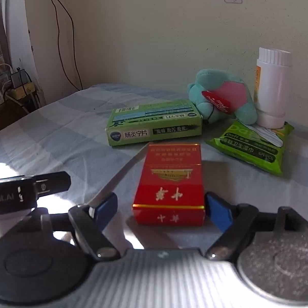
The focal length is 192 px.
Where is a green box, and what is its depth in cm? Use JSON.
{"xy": [154, 122], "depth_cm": 23.8}
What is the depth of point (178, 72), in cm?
38.5
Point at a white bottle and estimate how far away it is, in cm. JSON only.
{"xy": [272, 85], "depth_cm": 18.9}
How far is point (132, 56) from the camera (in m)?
0.429
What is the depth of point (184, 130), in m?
0.245
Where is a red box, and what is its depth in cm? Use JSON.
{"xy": [169, 184], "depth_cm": 16.2}
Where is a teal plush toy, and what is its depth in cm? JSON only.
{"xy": [222, 98], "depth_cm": 22.2}
